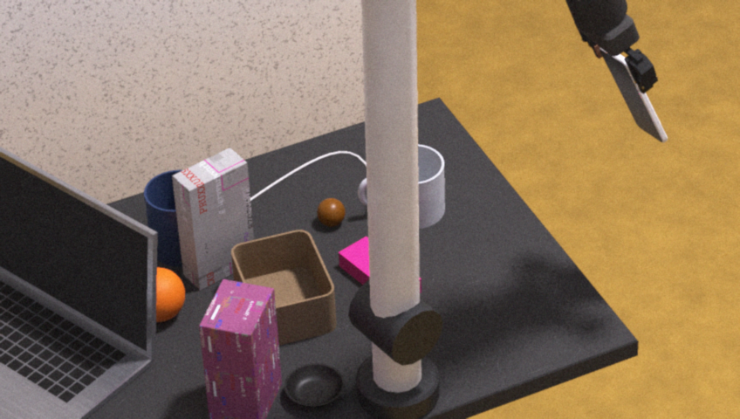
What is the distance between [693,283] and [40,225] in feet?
5.261

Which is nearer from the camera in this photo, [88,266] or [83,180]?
[88,266]

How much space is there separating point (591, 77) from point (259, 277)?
175.7 cm

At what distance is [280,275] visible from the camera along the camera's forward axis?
10.502 ft

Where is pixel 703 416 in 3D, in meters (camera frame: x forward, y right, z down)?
(4.069, 0.581, 0.360)

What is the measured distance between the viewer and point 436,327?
292.6 cm

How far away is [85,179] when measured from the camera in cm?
359.1

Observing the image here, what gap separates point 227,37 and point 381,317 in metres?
0.791

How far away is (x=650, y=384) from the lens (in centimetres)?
413.3

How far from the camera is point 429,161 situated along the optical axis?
3286 millimetres

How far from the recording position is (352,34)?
3651mm

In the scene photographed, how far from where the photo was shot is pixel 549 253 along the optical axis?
3.221 meters

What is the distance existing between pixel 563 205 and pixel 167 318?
1.537 metres

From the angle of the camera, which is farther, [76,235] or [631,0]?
[631,0]

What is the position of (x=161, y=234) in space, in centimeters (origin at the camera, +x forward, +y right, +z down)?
(319.4, -28.4, 3.4)

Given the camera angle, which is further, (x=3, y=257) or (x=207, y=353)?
(x=3, y=257)

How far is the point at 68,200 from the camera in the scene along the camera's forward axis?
304.6 cm

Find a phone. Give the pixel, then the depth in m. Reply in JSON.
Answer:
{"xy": [634, 97], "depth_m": 2.994}

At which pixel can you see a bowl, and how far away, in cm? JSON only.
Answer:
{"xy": [314, 385], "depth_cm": 303.7}
